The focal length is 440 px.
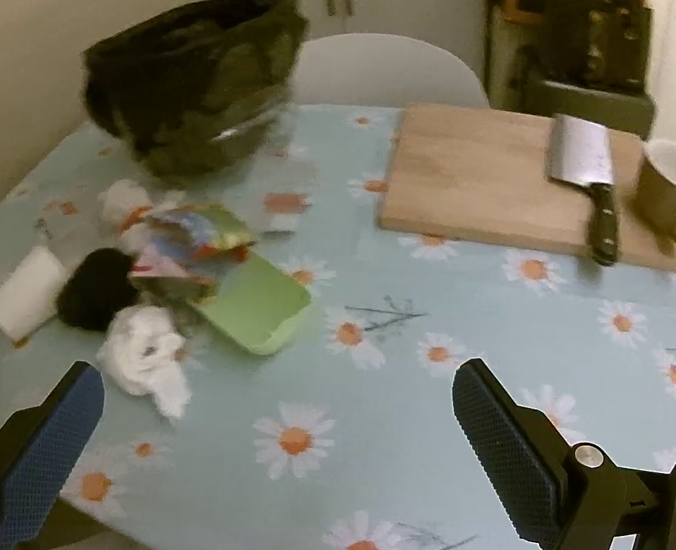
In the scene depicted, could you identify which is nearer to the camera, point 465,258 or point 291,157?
point 465,258

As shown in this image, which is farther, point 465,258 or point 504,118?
point 504,118

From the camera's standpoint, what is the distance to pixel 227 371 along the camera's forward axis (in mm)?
334

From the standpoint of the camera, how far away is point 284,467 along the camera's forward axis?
281mm

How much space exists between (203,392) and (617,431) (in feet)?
1.08

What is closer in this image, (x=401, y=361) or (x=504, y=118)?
(x=401, y=361)

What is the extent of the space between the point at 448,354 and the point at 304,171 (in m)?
0.28

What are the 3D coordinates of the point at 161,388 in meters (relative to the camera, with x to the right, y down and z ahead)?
(-0.131, 0.088, 0.302)

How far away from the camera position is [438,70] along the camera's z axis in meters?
0.59

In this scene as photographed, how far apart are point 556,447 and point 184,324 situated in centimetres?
32.3

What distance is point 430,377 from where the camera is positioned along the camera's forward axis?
0.32 meters

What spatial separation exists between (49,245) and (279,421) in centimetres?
37.5

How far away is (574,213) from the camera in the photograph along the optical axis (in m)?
0.40

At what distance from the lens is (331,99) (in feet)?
2.09

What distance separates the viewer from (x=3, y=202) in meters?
0.53

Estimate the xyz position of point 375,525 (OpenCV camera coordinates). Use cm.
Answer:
(3.0, 16.3, 25.0)

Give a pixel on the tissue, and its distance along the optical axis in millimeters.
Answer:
[142,353], 317 millimeters

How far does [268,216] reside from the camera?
0.46 m
